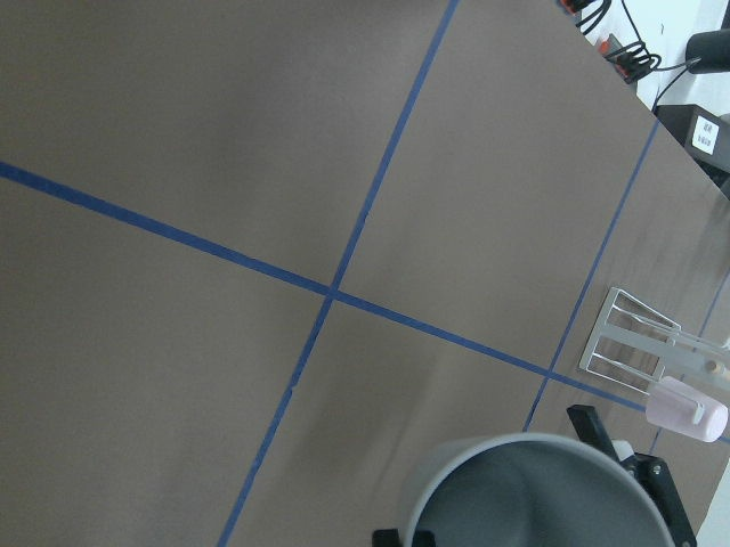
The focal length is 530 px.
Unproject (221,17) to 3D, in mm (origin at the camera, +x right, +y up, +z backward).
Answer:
(-112, 202, -413)

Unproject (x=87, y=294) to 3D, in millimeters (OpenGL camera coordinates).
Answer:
(-213, -14, -405)

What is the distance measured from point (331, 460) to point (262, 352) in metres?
0.16

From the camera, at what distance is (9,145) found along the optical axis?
35.8 cm

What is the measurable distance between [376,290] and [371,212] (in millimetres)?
82

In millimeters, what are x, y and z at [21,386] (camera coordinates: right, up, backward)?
(-257, -82, -394)

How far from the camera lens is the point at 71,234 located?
0.39 metres

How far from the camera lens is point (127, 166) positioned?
15.77 inches

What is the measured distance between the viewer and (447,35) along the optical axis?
0.53 meters

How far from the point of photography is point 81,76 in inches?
14.64

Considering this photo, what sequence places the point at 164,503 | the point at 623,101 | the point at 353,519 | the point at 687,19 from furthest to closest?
the point at 687,19 → the point at 623,101 → the point at 353,519 → the point at 164,503

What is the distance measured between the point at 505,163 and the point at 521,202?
0.187 ft

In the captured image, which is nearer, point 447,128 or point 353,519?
point 447,128

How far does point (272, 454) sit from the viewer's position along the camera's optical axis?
1.733 ft

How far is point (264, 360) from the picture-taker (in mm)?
500

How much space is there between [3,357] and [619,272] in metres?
0.77

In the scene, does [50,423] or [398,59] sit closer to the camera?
[50,423]

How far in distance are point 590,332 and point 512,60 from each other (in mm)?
416

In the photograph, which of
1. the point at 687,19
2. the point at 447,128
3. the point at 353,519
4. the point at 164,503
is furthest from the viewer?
the point at 687,19

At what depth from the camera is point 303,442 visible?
54.6cm

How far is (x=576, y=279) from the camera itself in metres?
0.74

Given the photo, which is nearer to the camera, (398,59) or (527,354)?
(398,59)

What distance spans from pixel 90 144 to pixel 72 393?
193 mm
